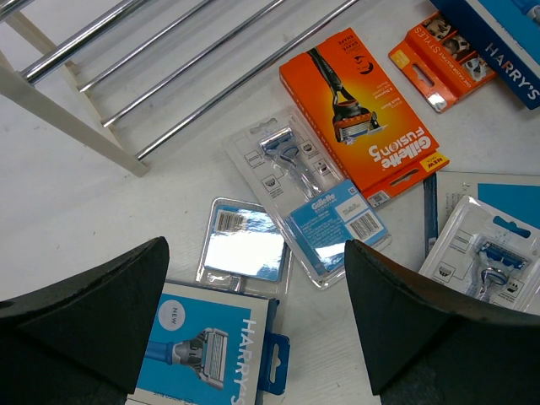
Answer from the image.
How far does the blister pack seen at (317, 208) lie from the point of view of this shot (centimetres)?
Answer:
33.9 centimeters
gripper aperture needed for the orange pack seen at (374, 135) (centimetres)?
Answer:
10.2 centimeters
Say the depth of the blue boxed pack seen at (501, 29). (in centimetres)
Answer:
33.6 centimeters
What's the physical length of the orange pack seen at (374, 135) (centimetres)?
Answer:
19.4 centimeters
